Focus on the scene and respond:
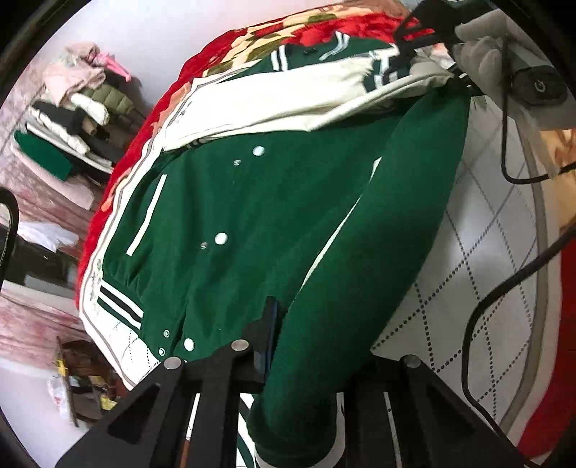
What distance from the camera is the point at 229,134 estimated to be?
29.4 centimetres

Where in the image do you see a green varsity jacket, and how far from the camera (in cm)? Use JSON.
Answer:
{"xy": [252, 216], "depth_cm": 23.2}

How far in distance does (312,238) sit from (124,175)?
624 millimetres

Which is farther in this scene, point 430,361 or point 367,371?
point 430,361

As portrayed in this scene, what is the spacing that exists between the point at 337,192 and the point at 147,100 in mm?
1890

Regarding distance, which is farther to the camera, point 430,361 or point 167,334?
point 167,334

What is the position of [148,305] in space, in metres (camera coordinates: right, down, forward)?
(-0.186, 0.080, 0.241)

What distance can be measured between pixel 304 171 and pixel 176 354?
24.9cm

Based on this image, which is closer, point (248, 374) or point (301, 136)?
point (248, 374)

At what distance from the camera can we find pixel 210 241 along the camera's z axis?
0.800 ft

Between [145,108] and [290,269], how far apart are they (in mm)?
1994

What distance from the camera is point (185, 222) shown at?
268mm

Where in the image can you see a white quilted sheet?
(486, 270)

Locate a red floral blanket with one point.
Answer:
(223, 50)

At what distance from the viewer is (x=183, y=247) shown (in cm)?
25.2

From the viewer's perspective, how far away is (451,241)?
0.523ft

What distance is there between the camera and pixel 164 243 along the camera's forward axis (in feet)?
0.90

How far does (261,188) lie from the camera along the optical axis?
241mm

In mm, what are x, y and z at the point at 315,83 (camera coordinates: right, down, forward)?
(34, -217, 240)

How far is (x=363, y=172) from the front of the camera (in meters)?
0.20
